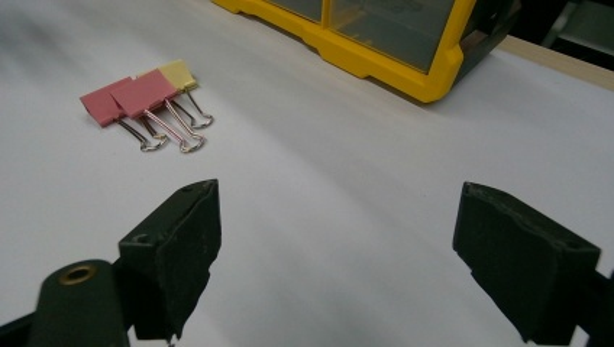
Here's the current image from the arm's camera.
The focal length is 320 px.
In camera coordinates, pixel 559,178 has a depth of 226 mm.
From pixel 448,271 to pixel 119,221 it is 202 mm.
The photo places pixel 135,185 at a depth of 217 mm.
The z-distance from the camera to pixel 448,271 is 181 mm.
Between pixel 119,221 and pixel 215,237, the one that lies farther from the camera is pixel 119,221.
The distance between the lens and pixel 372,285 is 175 mm.
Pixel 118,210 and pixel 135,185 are 21 mm apart.
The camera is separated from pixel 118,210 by 204 mm.
